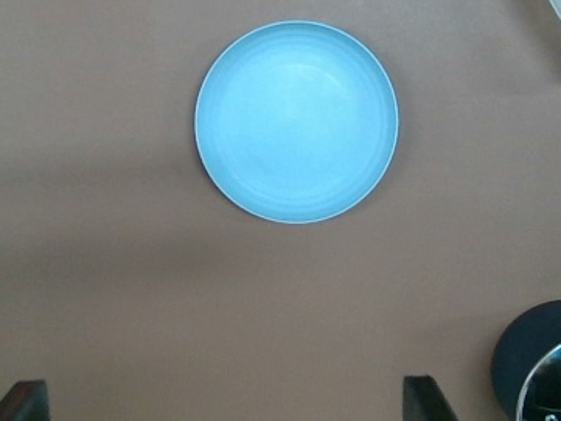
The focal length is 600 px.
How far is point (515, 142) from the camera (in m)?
0.611
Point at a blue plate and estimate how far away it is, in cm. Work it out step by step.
Position in the image: (297, 111)
Edges: (196, 122), (397, 122)
Size in the image = 397 − 196 = 201 px
Actual size ≈ 20.0 cm
Distance from the camera = focal length × actual size ÷ size in the image = 600 × 20.0 ÷ 201 = 59.7 cm
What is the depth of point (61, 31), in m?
0.596
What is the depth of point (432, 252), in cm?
63.0
